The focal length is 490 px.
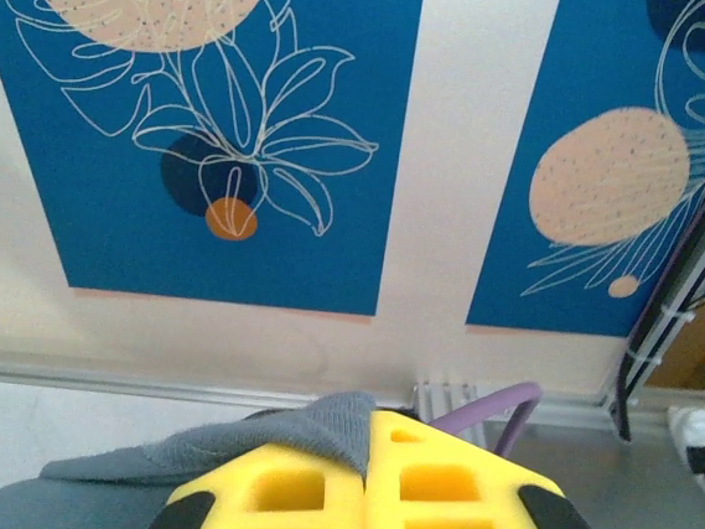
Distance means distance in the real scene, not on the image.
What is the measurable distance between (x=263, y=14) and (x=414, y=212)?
10.20 inches

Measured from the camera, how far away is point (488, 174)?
53.3 centimetres

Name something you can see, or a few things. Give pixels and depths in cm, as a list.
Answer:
- grey t-shirt [229,441]: 8.6 cm
- patterned blue back wall [210,145]: 52.7 cm

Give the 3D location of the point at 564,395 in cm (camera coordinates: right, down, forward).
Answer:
(31.8, 19.7, 72.6)

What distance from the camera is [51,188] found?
0.57 metres

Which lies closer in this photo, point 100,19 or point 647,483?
point 100,19

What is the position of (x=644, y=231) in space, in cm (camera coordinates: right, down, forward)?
(34.6, -4.0, 56.6)

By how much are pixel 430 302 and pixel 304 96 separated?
308 mm

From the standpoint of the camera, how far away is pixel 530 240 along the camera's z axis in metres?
0.58

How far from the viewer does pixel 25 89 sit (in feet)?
1.64

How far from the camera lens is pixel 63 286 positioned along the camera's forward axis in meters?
0.66

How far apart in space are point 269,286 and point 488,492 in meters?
0.59

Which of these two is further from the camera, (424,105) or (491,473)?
(424,105)

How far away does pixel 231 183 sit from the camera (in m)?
0.55

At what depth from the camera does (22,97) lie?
0.51 m

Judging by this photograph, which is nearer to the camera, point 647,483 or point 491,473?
point 491,473

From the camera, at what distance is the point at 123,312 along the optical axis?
2.227 feet

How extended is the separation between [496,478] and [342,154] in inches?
19.08
